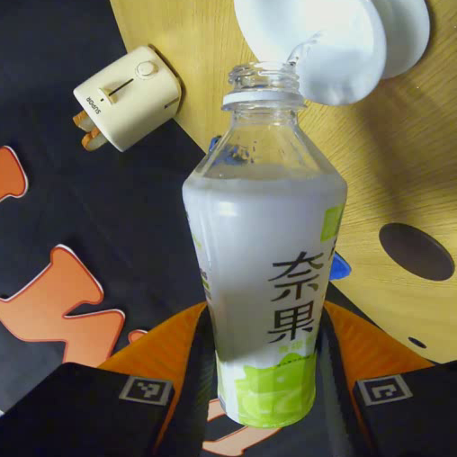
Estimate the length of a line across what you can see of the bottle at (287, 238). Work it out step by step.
Actual size ~ 4.7 cm
Edge pixels: (196, 255), (339, 229)
Size in pixels = sqrt((339 - 196)**2 + (255 - 229)**2) = 145 px
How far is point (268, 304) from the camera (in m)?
0.088
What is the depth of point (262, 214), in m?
0.079
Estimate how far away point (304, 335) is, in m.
0.096
